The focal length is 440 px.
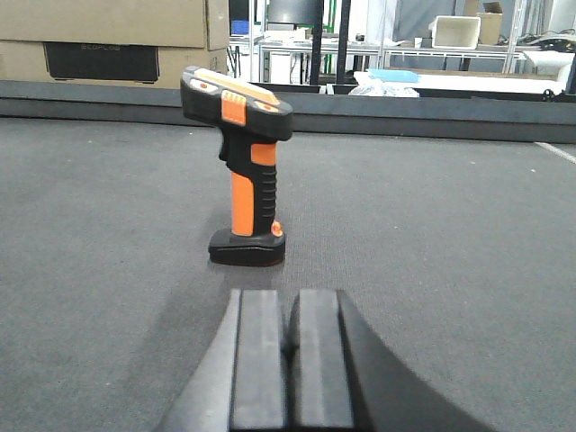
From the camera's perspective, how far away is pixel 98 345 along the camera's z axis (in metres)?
0.327

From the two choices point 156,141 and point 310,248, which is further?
point 156,141

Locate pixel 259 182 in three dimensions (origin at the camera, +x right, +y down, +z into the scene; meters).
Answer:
(-0.029, -0.018, 0.414)

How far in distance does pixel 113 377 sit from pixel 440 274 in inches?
11.69

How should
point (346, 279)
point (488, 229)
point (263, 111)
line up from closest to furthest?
point (263, 111), point (346, 279), point (488, 229)

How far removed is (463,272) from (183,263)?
274mm

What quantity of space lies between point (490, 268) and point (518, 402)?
6.89 inches

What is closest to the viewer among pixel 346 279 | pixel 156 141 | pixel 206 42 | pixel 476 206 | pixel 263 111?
pixel 263 111

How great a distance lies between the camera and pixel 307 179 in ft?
2.202

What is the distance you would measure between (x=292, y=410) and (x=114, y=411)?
24.3 centimetres

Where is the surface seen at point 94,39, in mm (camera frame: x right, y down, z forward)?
(-414, -341, 936)

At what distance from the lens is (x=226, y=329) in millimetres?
100

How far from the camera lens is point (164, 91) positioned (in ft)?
3.101

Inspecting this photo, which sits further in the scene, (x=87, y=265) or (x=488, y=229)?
(x=488, y=229)

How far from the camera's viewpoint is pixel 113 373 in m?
0.302

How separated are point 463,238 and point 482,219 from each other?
0.069 m

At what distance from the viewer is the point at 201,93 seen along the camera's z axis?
0.372m

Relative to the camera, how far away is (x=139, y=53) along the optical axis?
94.9 centimetres

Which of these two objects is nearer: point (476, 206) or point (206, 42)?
point (476, 206)

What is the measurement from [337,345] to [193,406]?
1.35 inches

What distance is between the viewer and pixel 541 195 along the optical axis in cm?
62.9

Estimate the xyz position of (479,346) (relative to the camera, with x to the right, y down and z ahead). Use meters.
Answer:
(0.142, 0.109, 0.338)

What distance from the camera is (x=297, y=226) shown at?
523 millimetres
